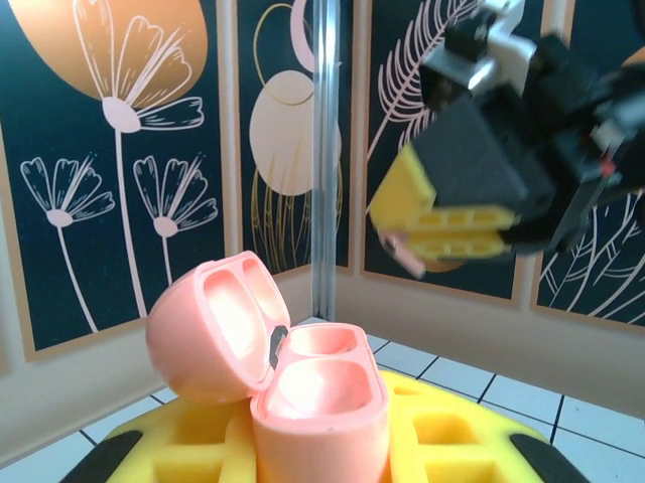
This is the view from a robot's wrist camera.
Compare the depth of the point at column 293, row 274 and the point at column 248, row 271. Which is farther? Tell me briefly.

The farther one is the point at column 293, row 274.

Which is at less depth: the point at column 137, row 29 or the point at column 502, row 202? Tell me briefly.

The point at column 502, row 202 sits closer.

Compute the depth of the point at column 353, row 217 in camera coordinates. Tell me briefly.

I'd say 0.893 meters.

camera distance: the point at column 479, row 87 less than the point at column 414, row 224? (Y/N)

N.

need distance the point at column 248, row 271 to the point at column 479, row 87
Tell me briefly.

I'd say 0.182 meters.

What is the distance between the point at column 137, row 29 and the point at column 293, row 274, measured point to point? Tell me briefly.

It comes to 0.536 meters.

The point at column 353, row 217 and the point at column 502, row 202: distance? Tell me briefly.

0.736 meters

